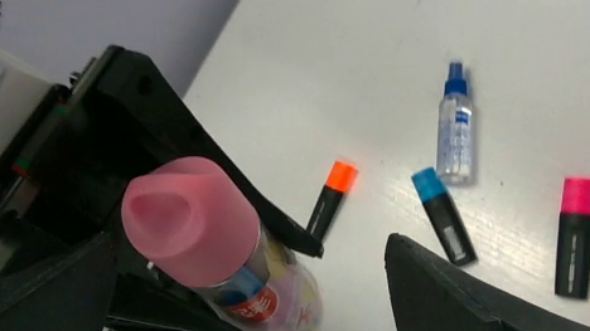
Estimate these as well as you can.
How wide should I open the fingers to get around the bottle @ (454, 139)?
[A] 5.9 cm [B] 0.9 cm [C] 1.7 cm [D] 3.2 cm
[D] 3.2 cm
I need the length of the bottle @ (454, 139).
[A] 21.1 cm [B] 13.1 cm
[B] 13.1 cm
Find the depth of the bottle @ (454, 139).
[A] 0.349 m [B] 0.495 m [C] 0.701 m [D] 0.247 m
[B] 0.495 m
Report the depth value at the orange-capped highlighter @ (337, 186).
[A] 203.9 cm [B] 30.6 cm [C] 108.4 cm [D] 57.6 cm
[D] 57.6 cm
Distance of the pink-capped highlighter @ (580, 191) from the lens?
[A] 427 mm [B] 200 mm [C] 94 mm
[A] 427 mm
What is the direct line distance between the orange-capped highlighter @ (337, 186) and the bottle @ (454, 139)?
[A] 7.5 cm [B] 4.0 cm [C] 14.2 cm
[C] 14.2 cm
